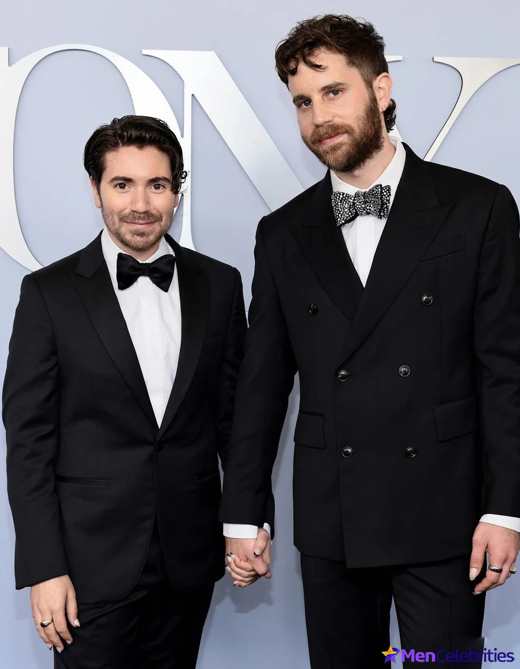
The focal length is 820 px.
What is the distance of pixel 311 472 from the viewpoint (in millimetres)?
2141

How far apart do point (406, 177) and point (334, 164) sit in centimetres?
19

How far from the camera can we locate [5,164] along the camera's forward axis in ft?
9.55

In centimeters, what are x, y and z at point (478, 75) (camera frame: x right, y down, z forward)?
(80, -95, 300)

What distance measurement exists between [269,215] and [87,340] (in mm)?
627

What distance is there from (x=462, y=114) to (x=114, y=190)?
4.73ft

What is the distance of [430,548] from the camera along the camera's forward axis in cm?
202

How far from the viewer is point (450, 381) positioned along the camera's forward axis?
202cm

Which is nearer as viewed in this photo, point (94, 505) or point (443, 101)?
point (94, 505)

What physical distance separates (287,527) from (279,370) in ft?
3.60

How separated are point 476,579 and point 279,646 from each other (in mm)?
1351

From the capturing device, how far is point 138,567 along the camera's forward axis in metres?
2.13

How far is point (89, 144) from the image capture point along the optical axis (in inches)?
93.6

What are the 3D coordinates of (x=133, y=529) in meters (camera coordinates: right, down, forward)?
(-0.33, 0.51, 2.16)

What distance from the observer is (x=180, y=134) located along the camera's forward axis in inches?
116

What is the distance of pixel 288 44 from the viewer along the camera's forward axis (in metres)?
2.22

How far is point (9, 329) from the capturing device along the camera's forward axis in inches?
119

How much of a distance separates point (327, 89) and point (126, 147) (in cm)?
59

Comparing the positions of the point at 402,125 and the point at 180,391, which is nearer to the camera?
the point at 180,391

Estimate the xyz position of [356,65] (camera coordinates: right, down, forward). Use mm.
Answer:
(260, -724, 2209)

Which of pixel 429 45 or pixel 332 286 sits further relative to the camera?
pixel 429 45
